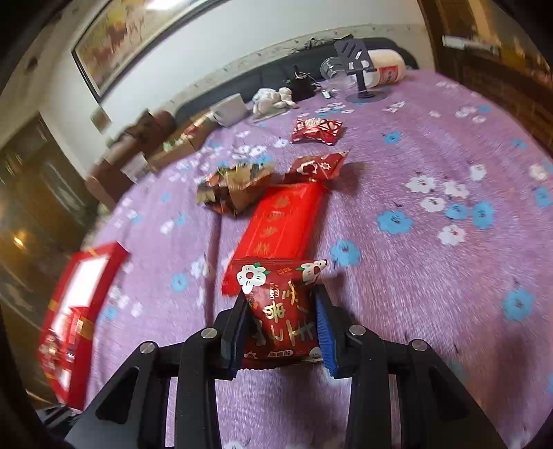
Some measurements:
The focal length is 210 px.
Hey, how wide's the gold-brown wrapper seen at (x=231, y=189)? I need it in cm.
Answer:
approx. 4.8 centimeters
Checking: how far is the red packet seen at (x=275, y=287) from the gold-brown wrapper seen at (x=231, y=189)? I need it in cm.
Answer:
approx. 10.8 centimeters
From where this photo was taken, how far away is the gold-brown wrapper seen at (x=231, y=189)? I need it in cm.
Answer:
approx. 17.7 centimeters
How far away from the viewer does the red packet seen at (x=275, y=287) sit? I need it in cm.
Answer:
approx. 10.2 centimeters
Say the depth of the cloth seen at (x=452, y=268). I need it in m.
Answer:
approx. 0.097 meters
